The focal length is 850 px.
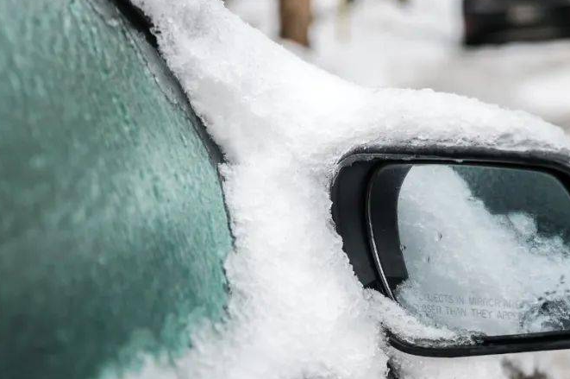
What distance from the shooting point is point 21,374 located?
0.73m

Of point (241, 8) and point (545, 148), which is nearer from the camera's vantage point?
point (545, 148)

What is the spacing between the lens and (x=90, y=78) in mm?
927

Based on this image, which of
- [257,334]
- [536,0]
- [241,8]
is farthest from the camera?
[241,8]

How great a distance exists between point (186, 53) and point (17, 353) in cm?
53

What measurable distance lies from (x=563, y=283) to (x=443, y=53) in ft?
39.4

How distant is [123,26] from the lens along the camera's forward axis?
1.04 meters

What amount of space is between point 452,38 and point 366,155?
45.8 feet

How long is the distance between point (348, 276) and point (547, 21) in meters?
11.8

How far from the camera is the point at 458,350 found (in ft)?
3.85

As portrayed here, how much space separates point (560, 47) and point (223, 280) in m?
12.5

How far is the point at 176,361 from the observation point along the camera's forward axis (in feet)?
2.91

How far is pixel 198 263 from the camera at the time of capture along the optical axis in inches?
39.7

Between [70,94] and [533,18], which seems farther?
[533,18]

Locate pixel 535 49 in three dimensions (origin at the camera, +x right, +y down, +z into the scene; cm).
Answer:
(367, -205, 1260)

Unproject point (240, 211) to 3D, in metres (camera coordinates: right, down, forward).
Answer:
(-0.06, 0.03, 1.11)

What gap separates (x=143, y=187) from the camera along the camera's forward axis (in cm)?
96

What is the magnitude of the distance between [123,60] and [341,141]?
0.33m

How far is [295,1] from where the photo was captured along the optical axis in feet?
33.7

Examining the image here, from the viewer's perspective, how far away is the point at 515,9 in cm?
1200

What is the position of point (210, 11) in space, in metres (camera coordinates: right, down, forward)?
(-0.10, -0.25, 1.20)

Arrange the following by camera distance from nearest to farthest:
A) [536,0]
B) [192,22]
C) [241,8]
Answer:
[192,22] → [536,0] → [241,8]

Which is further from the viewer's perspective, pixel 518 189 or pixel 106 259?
pixel 518 189
